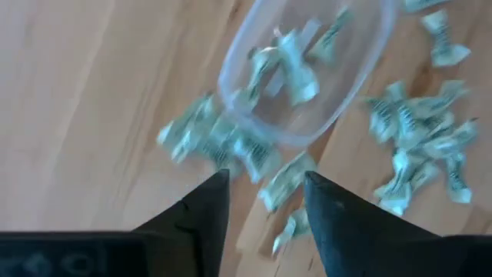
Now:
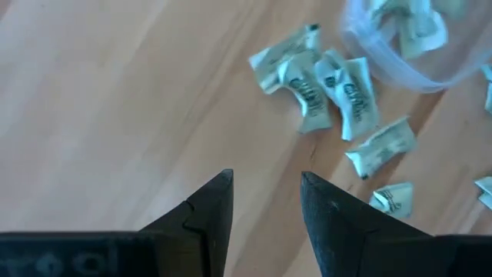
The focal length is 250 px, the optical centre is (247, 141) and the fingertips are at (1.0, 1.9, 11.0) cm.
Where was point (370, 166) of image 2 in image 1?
[277, 200]
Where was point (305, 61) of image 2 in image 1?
[205, 126]
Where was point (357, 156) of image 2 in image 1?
[267, 194]
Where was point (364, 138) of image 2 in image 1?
[272, 176]
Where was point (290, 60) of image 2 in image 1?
[192, 130]
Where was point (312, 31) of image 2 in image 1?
[207, 98]
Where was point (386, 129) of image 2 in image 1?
[288, 165]
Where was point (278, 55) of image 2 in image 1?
[181, 126]
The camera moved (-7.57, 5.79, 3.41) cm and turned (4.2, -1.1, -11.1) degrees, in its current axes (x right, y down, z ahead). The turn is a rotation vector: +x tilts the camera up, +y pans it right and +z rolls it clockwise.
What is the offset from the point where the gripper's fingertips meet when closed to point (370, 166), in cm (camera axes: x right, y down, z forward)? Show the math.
Match in image 1: (277, 200)
Lens distortion: small
Without the rotation = (277, 200) rotated by (-4.2, 1.1, 11.1) degrees = (269, 225)
Disparity in x = 269 - 370 = -101 px
Pixels from centre = 269 - 247 = 22 px
Depth = (focal length × move right - pixels from centre × move ahead) / disparity = (250 × (-7.57) - 22 × 3.41) / (-101) = (-1892.5 - 75.02) / (-101) = -1967.52 / (-101) = 19.5 cm
Right of the camera = (x - centre x) × depth / focal length = (370 - 247) × 19.5 / 250 = 9.6 cm
Down from the camera = (y - centre y) × depth / focal length = (166 - 141) × 19.5 / 250 = 1.9 cm
Offset = (right, down, depth) - fingertips = (9.6, 1.9, 19.5) - (1.0, 1.9, 11.0) = (8.6, 0.0, 8.5) cm
Would the fingertips close on that exact spot? no
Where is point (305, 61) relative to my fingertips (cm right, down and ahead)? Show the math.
Match in image 1: (205, 126)
Lens distortion: small
Without the rotation = (205, 126) rotated by (-4.2, 1.1, 11.1) degrees = (212, 137)
Disparity in x = 212 - 305 = -93 px
Pixels from centre = 212 - 247 = -35 px
Depth = (focal length × move right - pixels from centre × move ahead) / disparity = (250 × (-7.57) - (-35) × 3.41) / (-93) = (-1892.5 - (-119.35)) / (-93) = -1773.15 / (-93) = 19.1 cm
Right of the camera = (x - centre x) × depth / focal length = (305 - 247) × 19.1 / 250 = 4.4 cm
Down from the camera = (y - centre y) × depth / focal length = (61 - 141) × 19.1 / 250 = -6.1 cm
Offset = (right, down, depth) - fingertips = (4.4, -6.1, 19.1) - (1.0, 1.9, 11.0) = (3.4, -8.0, 8.1) cm
Would the fingertips close on that exact spot? no
